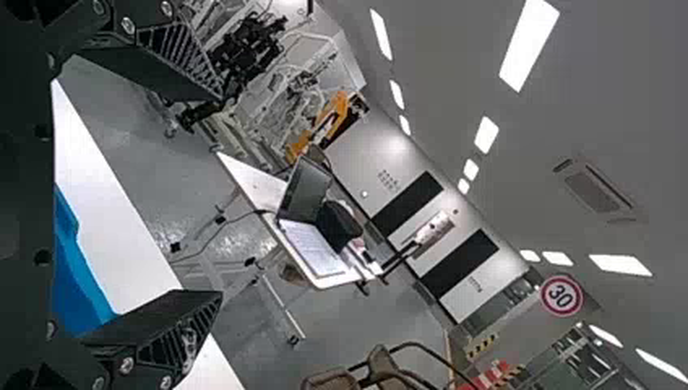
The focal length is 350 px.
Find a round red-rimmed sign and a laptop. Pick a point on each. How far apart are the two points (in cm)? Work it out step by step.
Round red-rimmed sign: pixel (560, 291), depth ~ 418.0 cm
Laptop: pixel (312, 179), depth ~ 132.0 cm
Difference across the image ~ 293.0 cm
Depth difference = 418.0 - 132.0 = 286.0 cm
Straight-line distance = sqrt(difference across the image**2 + depth difference**2) = sqrt(293.0**2 + 286.0**2) = 409.4 cm
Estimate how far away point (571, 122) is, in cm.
323.4
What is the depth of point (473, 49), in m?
3.745
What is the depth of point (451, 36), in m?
3.922
